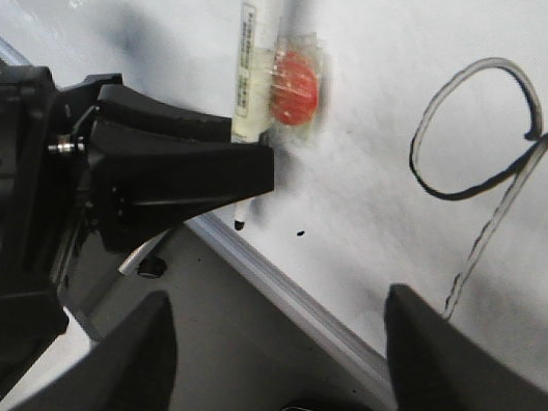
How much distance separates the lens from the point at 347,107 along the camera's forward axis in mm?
205

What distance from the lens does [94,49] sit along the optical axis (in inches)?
13.61

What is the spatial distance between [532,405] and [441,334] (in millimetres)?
22

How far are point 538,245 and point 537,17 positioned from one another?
72 mm

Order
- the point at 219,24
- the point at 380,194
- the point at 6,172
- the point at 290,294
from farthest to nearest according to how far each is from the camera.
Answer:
1. the point at 290,294
2. the point at 219,24
3. the point at 380,194
4. the point at 6,172

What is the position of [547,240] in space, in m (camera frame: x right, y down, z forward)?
(0.089, 0.011, 0.166)

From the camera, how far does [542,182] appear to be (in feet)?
0.527

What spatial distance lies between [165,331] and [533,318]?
0.135m

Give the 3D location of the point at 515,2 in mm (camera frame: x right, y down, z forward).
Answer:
(71, -59, 148)

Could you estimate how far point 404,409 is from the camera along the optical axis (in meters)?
0.103

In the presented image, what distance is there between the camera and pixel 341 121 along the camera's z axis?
0.210 metres

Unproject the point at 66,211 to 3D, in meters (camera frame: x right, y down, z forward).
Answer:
(-0.074, 0.002, 0.183)

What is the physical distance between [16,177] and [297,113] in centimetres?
10.9

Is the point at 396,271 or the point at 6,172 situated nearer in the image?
the point at 6,172

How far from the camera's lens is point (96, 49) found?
1.130ft

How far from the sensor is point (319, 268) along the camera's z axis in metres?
0.252

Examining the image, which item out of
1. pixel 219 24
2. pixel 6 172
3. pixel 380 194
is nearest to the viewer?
pixel 6 172

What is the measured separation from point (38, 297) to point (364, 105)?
133 millimetres

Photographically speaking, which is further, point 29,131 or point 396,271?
point 396,271

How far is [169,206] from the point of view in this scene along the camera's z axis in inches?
8.09

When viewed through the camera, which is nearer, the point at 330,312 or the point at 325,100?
the point at 325,100

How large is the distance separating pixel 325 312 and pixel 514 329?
9.3 cm

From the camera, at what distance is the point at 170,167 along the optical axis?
0.653 ft
